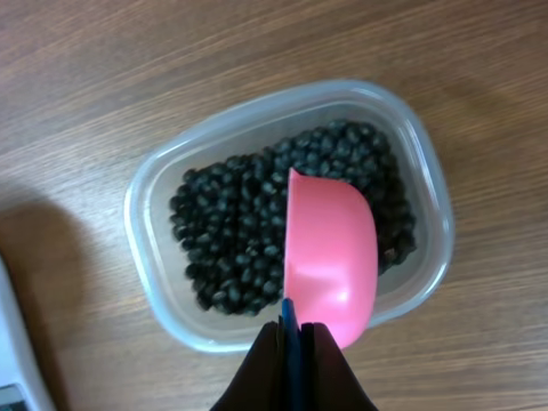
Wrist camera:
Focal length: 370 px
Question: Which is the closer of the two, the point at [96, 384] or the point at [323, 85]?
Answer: The point at [323, 85] is closer to the camera.

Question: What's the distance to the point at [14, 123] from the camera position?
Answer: About 31.1 centimeters from the camera.

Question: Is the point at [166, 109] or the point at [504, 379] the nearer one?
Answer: Should be the point at [504, 379].

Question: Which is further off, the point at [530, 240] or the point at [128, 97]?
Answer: The farther one is the point at [128, 97].

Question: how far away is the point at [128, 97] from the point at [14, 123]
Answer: Roughly 10.8 centimeters in a straight line.

